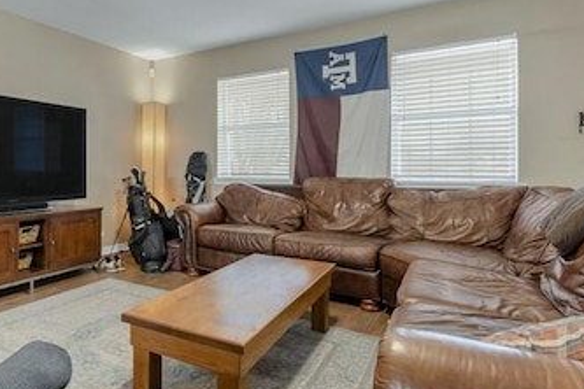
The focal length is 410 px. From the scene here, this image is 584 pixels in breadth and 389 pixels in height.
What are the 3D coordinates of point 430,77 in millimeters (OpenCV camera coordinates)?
(1129, -1030, 3796)

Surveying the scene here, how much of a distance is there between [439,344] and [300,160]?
3386 mm

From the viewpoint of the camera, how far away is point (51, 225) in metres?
3.02

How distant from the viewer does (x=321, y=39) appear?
4092 mm

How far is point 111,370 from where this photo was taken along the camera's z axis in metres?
1.87

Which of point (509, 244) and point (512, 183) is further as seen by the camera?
point (512, 183)

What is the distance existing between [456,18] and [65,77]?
3.64 meters

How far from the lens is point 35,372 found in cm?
74

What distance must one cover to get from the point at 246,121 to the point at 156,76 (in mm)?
1427

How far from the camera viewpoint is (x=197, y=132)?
4.71 m

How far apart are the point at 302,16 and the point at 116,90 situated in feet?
7.32

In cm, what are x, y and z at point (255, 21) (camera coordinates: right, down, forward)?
(-39, -165, 378)

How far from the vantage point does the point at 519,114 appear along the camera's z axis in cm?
360

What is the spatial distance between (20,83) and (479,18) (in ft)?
13.1

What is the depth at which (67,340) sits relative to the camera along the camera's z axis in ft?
6.95

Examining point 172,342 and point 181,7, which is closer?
point 172,342

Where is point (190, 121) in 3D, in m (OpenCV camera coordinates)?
(-1.28, -0.89, 4.73)

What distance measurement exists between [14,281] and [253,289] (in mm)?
2026

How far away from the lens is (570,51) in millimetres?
3426

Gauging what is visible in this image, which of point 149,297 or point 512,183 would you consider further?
point 512,183

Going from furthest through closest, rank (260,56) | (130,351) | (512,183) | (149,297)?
(260,56), (512,183), (149,297), (130,351)

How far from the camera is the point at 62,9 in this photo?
3.11 m

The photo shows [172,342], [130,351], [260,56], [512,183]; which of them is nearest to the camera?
[172,342]
